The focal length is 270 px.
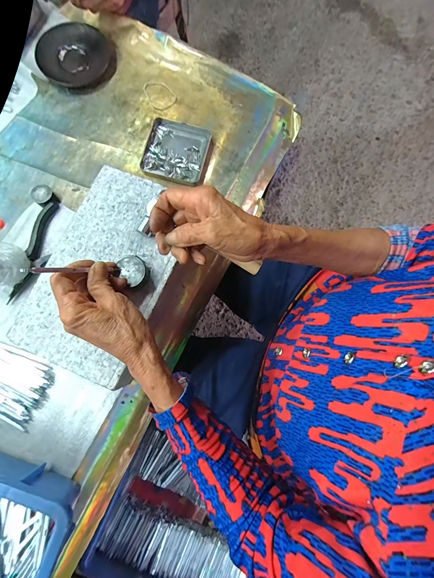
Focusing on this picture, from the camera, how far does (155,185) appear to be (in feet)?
1.16

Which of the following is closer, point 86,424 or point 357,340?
point 357,340

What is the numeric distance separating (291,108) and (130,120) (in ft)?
0.90

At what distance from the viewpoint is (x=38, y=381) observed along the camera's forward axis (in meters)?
0.37

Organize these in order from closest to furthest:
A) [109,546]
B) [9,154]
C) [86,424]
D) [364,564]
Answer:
[364,564]
[86,424]
[9,154]
[109,546]

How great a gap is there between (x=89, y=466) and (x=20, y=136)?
1.696 feet

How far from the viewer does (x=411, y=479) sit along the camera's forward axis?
16.1cm

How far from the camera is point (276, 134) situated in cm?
46.9

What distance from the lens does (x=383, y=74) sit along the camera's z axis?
44.85 inches

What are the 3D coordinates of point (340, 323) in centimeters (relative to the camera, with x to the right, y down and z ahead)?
(12.8, 3.5, 28.3)

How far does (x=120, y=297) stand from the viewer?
0.26m

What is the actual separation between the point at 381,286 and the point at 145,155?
15.43 inches

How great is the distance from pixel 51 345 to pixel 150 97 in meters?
0.43

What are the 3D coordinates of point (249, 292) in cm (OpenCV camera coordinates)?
(5.9, 0.7, 49.4)

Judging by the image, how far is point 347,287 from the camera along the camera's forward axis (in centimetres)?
31.3

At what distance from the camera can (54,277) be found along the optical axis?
24.9cm

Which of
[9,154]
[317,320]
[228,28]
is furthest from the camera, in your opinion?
[228,28]

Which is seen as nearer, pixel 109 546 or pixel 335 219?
pixel 109 546

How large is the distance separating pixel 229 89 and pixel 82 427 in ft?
1.88

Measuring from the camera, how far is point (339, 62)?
1.17 m

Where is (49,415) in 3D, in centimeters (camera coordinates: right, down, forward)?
(-22.4, 17.0, 36.7)

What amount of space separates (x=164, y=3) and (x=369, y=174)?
843 mm
